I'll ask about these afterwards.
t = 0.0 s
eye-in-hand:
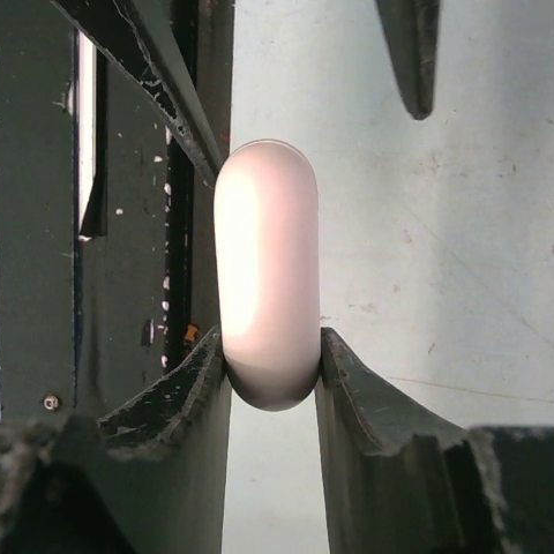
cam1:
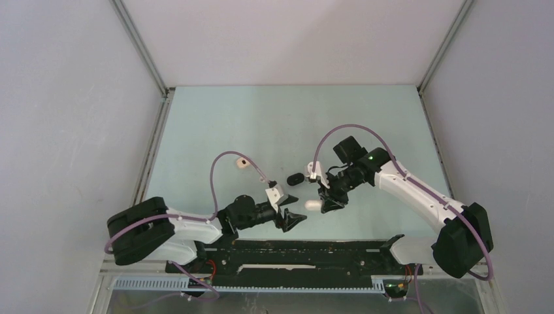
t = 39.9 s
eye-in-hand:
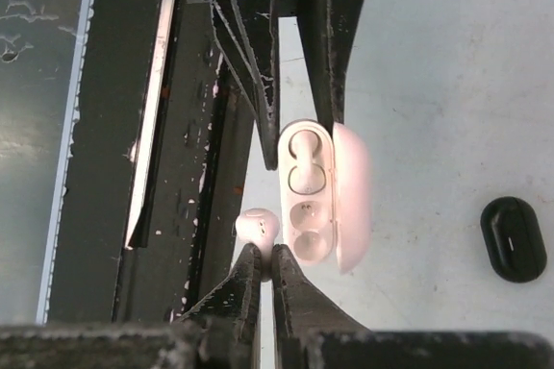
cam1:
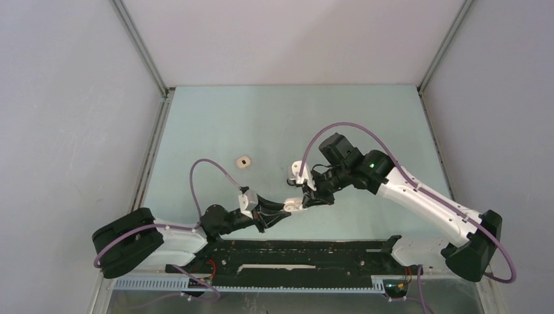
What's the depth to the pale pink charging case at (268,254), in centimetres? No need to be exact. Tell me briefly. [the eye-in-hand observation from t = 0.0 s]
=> It's about 11 centimeters away.
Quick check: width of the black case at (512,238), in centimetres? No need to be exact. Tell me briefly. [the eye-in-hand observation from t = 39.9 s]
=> I'd say 4 centimeters.
